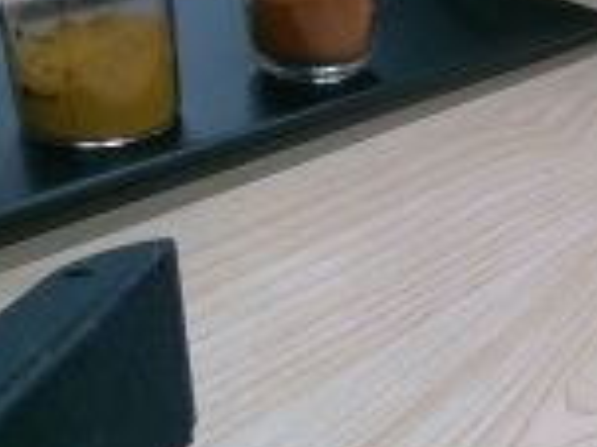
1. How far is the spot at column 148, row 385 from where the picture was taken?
9.4 centimeters.
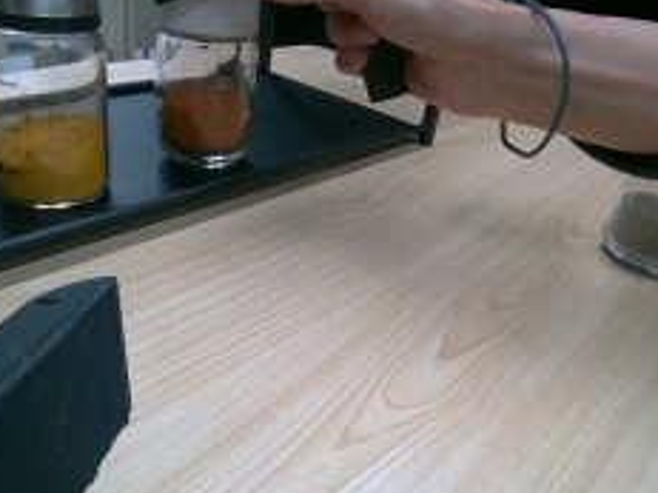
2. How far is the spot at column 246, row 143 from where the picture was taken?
43.2 centimeters.
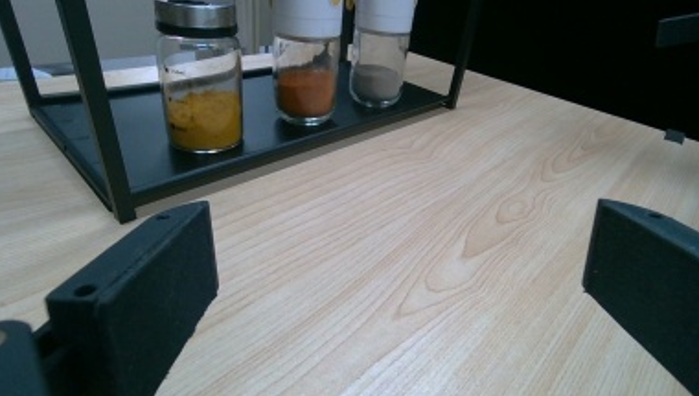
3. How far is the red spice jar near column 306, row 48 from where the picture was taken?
36.2 centimeters.
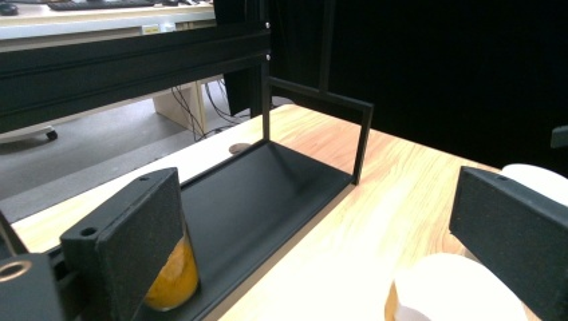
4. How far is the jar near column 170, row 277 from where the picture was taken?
27.7 centimeters.
